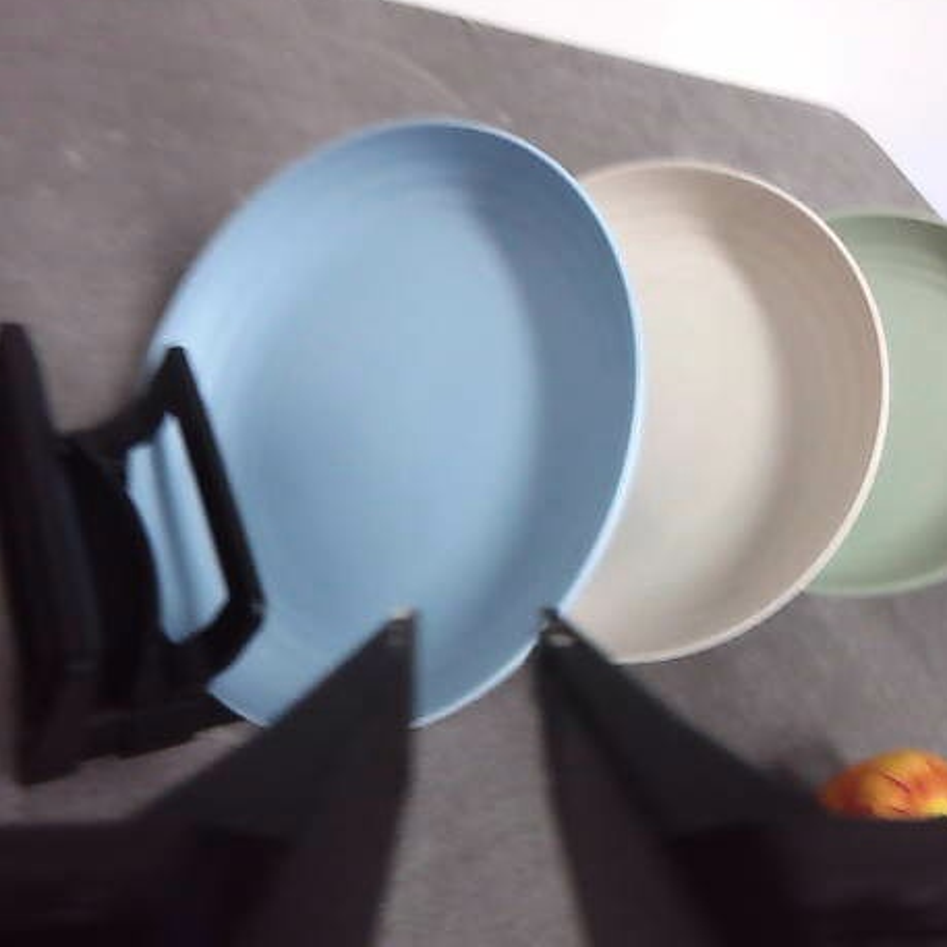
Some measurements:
Nudging the apple sideways with fingers on its right side in the camera's view: toward the gripper or away from the gripper?
Answer:
Toward the gripper
Which gripper side, right or left, should face away from the apple for a sideways push, as the camera sees it?
Answer:
Left
To move the plate rack seen at x=69, y=575 toward the frame edge it is already nearest, should the wrist yaw left or right?
Answer:
Right
Would you need to subtract from the plate rack seen at x=69, y=575's x-coordinate to reach the centre's x?
Answer:
No
